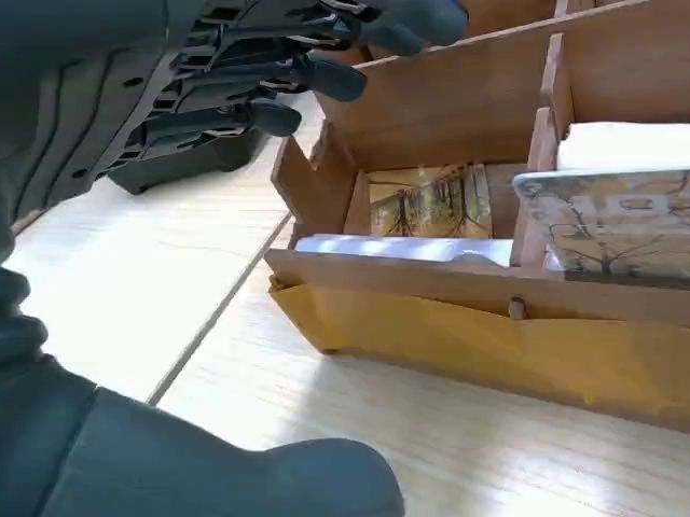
Along the camera's viewing axis, the patterned card at [665, 221] is eight centimetres out.
The camera sees the spot at pixel [609, 147] at a depth of thirteen centimetres.
The box at [541, 312] has a depth from the camera of thirteen centimetres.
The patterned card at [665, 221] lies at a distance from the box at [541, 312] of about five centimetres.
Of the spot at pixel [431, 340] and the spot at pixel [624, 298], nearest the camera position is the spot at pixel [624, 298].
